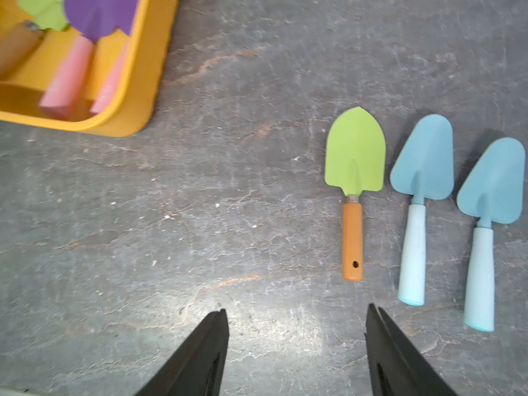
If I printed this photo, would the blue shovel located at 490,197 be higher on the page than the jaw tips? Yes.
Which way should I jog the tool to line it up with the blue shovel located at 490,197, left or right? Right.
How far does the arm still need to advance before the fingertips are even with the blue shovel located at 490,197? 7 in from the fingertips.
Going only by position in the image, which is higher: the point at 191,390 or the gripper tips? In the image, the gripper tips appear higher than the point at 191,390.
